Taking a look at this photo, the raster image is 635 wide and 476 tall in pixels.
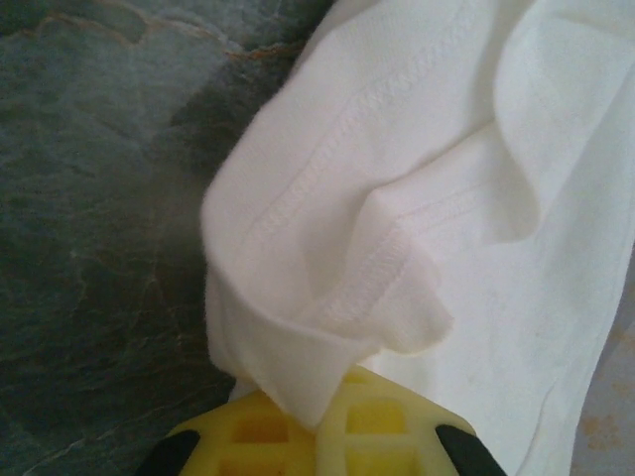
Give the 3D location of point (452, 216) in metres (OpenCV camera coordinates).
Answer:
(0.040, -0.006, 0.110)

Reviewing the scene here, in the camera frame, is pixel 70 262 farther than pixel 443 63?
No

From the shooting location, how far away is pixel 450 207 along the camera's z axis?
0.109 metres

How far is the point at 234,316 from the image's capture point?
0.256 ft

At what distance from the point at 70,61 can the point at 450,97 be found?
0.082 m

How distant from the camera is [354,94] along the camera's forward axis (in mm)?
83

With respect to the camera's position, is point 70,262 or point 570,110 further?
point 570,110

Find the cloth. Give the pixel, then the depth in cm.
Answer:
(445, 199), 10.7 cm

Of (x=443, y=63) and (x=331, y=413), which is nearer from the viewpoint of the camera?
(x=331, y=413)

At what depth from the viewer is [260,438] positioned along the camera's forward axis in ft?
0.230

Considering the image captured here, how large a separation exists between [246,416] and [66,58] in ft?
0.208

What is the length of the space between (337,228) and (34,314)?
0.060m

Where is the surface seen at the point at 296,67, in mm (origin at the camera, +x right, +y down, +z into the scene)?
(-3, -34, 76)

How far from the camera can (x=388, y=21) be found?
0.262 feet

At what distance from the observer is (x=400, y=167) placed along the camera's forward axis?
0.096 metres

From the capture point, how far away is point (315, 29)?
7.6 centimetres

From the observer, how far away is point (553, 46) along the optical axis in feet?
0.366
